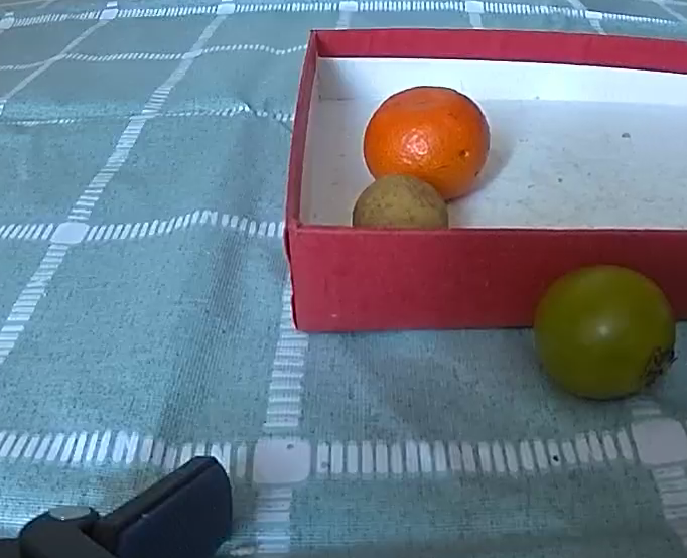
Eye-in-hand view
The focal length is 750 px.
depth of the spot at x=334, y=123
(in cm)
32.6 cm.
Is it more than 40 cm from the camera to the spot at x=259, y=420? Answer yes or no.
No.
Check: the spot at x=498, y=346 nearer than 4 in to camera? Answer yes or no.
No.
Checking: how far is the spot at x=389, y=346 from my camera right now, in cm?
20.2 cm.
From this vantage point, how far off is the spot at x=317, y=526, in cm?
15.2 cm.
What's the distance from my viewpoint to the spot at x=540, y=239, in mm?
185 mm.
